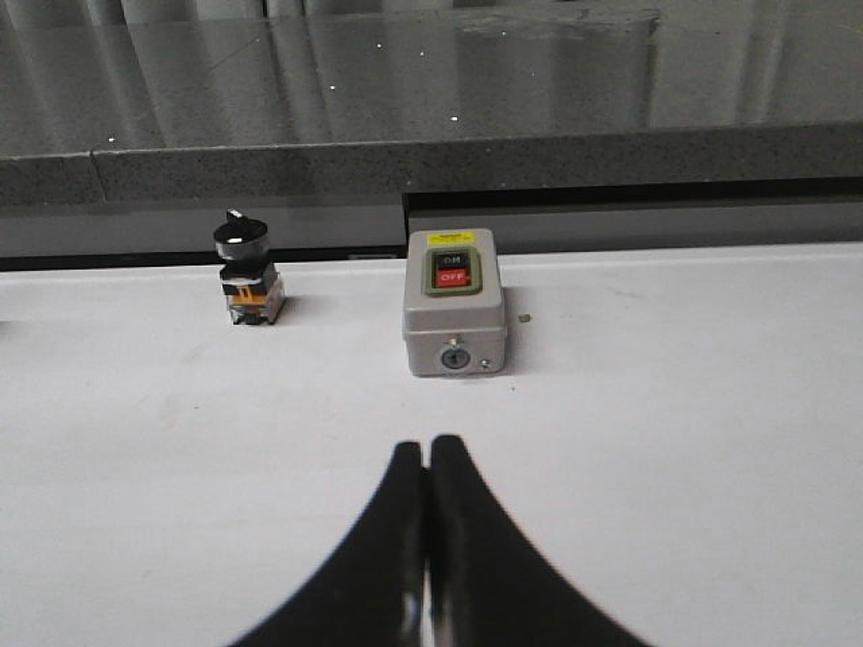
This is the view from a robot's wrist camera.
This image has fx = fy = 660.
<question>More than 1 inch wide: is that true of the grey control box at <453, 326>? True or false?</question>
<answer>true</answer>
